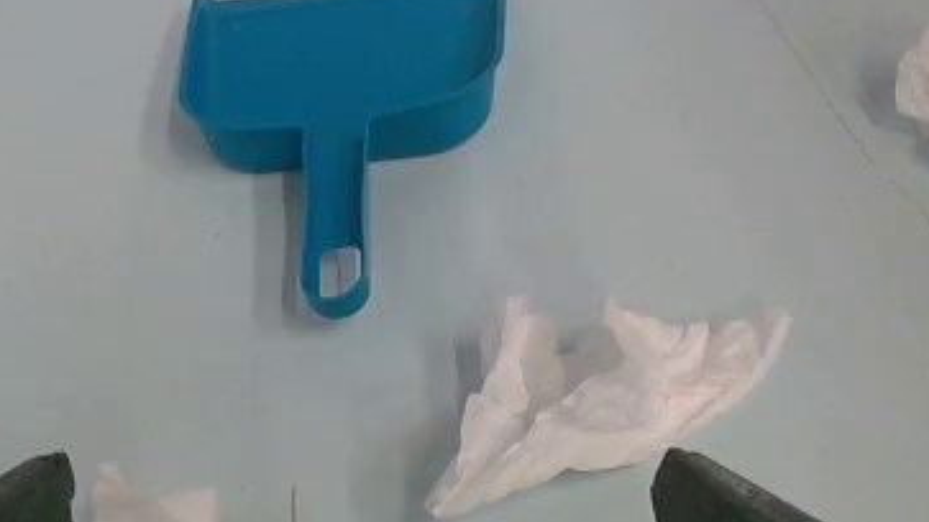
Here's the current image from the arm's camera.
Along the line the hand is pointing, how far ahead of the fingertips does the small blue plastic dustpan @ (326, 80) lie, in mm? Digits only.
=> 232
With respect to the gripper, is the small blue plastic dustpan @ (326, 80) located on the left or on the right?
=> left
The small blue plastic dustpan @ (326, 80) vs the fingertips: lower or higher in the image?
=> higher
